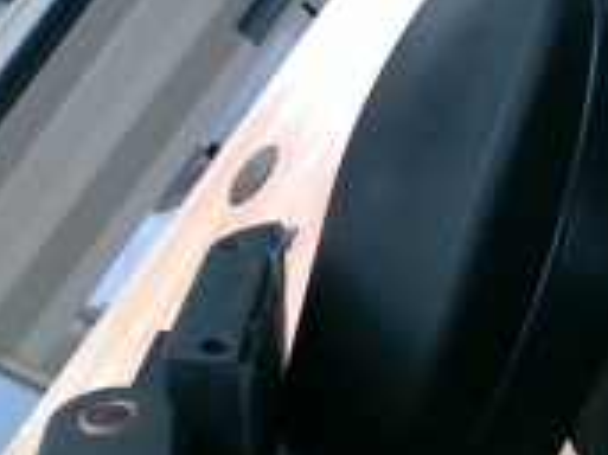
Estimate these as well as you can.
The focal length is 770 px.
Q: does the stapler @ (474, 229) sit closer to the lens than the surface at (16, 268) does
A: yes
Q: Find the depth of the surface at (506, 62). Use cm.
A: 7.0 cm
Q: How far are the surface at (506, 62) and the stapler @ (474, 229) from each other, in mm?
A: 16 mm
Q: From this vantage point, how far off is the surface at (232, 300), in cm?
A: 8.6 cm
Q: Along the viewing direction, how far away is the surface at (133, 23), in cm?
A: 147.2 cm
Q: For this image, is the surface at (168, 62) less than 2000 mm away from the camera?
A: yes
